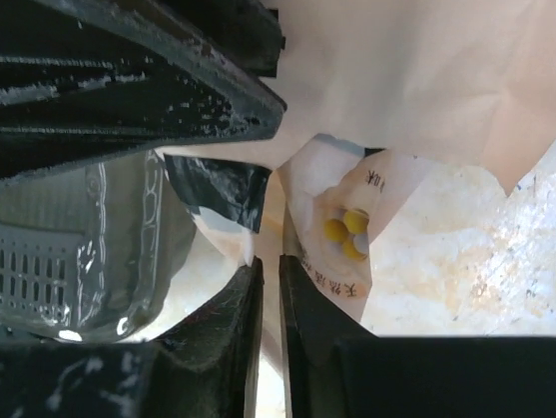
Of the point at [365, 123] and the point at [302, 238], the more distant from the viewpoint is the point at [302, 238].
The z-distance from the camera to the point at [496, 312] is 246 millimetres.
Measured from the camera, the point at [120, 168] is 209 millimetres away.
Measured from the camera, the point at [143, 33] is 70 millimetres away.
